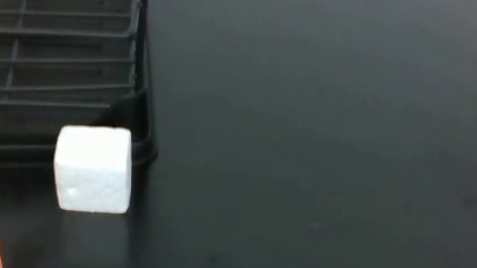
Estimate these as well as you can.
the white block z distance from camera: 34.0 centimeters
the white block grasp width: 3.7 centimeters
